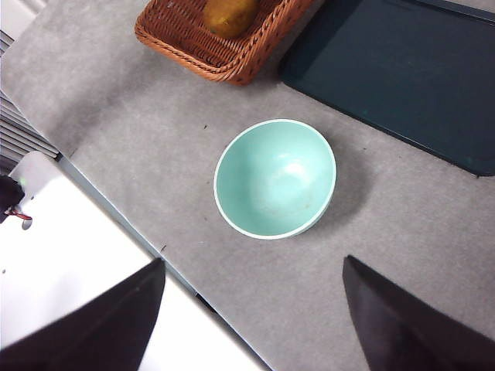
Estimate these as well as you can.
1. how far do I still have to push forward to be even with the bowl @ <275, 173>
Report lengths in centimeters. Round it. Just the number.
26
2. is it lined up with the bowl @ <275, 173> within 3.6 cm or not
No
